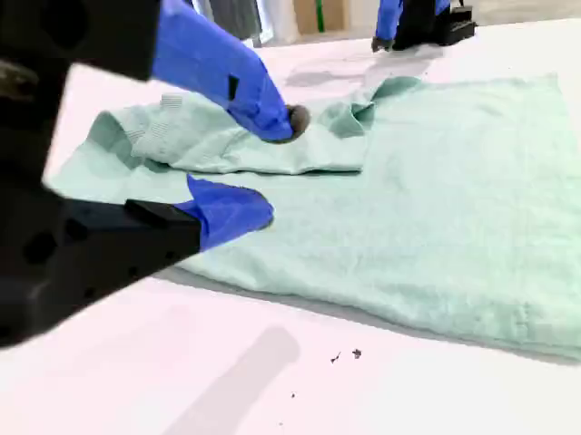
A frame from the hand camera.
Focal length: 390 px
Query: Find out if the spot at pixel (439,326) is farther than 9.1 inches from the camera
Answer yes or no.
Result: No.
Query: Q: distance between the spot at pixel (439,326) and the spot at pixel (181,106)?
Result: Best guess: 7.4 inches.
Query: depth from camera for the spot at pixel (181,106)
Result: It's 9.0 inches away.
